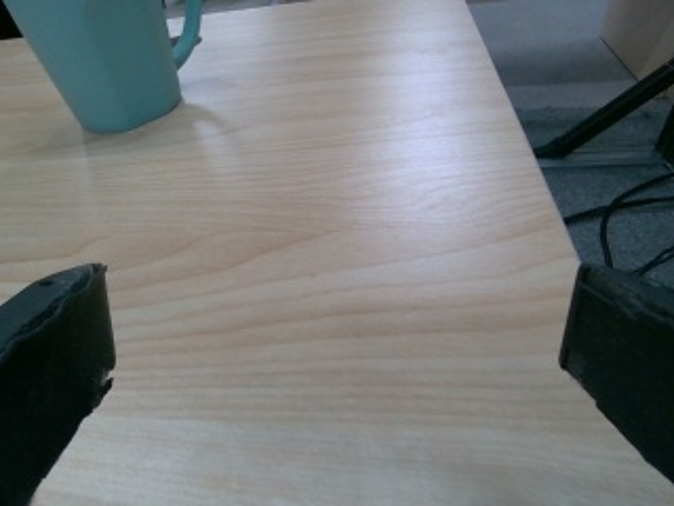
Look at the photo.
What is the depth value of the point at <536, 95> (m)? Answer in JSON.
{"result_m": 1.585}

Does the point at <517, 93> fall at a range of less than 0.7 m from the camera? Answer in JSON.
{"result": false}

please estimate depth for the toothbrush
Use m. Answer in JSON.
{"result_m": null}

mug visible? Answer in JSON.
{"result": true}

